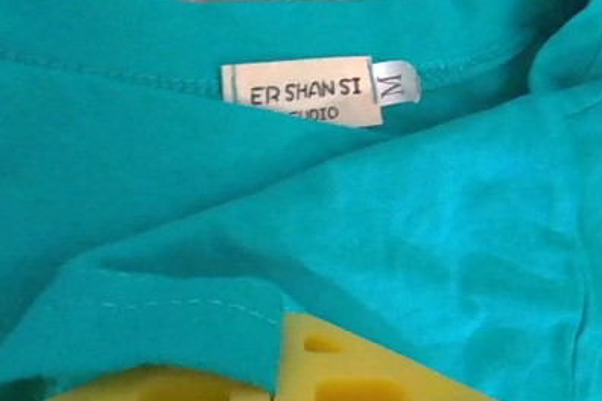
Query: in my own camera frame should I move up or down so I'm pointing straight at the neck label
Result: To be aimed dead at the neck label, I should move in my camera view up.
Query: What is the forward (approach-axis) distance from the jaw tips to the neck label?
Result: The neck label lies ahead of the gripper tips, along the gripper axis, by 4.7cm.
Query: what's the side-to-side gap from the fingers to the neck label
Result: The lateral offset of the neck label from the gripper fingertips is 0.6cm right.
